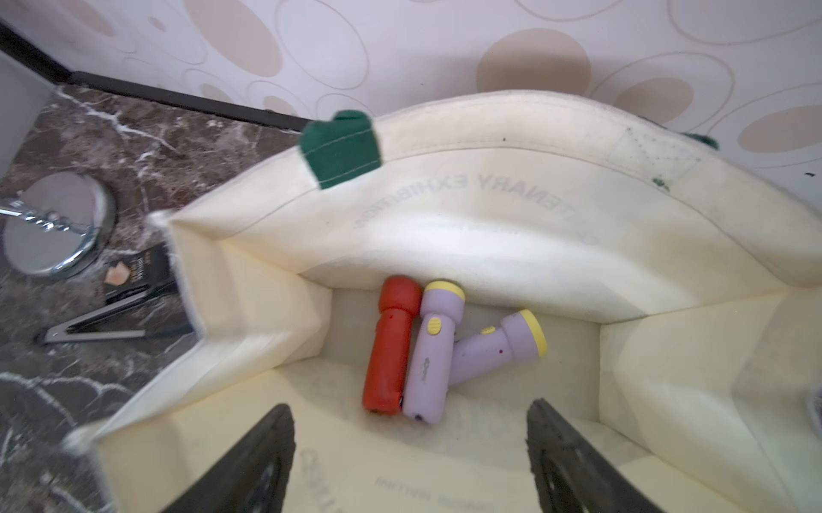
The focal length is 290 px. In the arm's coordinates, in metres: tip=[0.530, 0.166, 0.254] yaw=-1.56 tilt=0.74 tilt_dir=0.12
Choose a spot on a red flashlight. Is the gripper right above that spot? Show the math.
Red flashlight: at (400, 296)
Spot straight below the gripper: (429, 370)
Error right in the image ≈ -0.029 m
Error up in the image ≈ 0.064 m
Image right, in the arm's axes = (cos(yaw), sin(yaw)) = (cos(-1.56), sin(-1.56)) = (0.011, -1.000)
Image up, in the arm's axes = (-sin(yaw), cos(yaw)) = (1.000, 0.011)
Move = error right · image right + error up · image up = -0.029 · (0.011, -1.000) + 0.064 · (1.000, 0.011) = (0.064, 0.030) m
Target = tip + move = (0.530, 0.166) + (0.064, 0.030) = (0.594, 0.196) m
Length of the move = √(0.064² + 0.030²) = 0.071 m
Lined up (within 0.02 m)? 0.071 ≥ 0.02, so no
